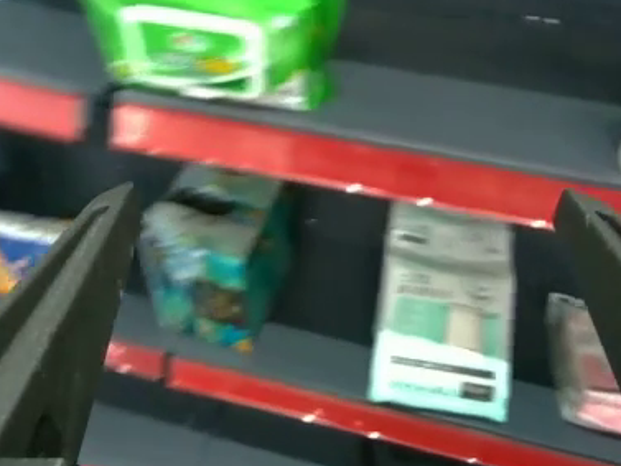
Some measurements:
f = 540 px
What distance is point (63, 99) from the camera at, in mm? A rough figure will do. Tell me briefly.
Estimated at 457 millimetres.
How much distance separates the camera from point (448, 425), in mm? A rough figure will do. Tell me briefly.
Estimated at 669 millimetres.
how far away is point (294, 379) from the camera in this shot
I need it in mm. A rough figure will do. Tell me briefly.
About 693 millimetres from the camera.
How much distance separates the camera from point (498, 60), in mm? A rough figure will do. Tell me briefly.
Approximately 560 millimetres.
